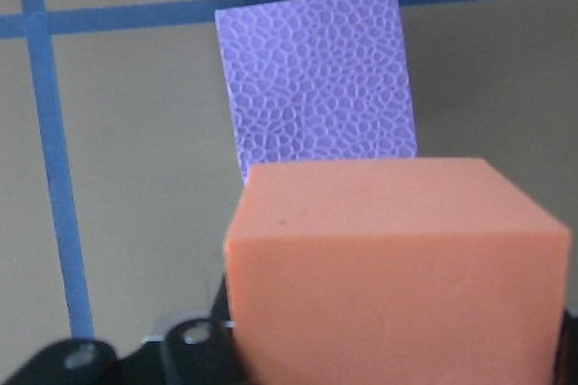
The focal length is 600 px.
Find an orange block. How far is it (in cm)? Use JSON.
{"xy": [398, 283], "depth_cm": 11.2}
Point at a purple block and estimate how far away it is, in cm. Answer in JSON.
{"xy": [313, 65], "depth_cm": 19.4}
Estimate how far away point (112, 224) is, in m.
0.267
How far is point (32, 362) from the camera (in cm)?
9.8
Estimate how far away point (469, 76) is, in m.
0.258
